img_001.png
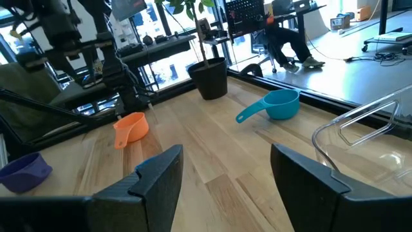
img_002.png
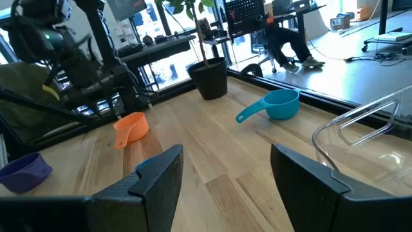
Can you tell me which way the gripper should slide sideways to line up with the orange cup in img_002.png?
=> left
